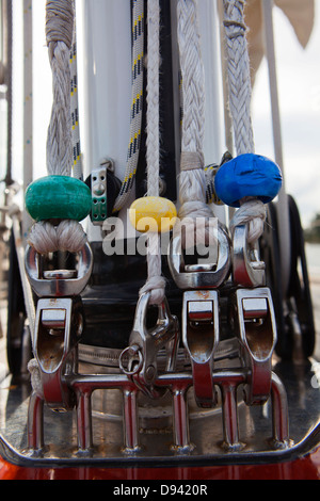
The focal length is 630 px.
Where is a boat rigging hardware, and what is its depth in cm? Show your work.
Pixel: (202, 341)
Endpoints: (198, 291), (205, 407)
Span in the image = √((205 − 198)² + (407 − 291)²) = 116 px
Physical span ≈ 8.0 cm
Depth = focal length × physical span ÷ span in the image = 630 × 8.0 ÷ 116 = 43.4 cm
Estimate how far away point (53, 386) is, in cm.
43.4
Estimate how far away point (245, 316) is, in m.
0.437
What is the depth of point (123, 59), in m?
0.578
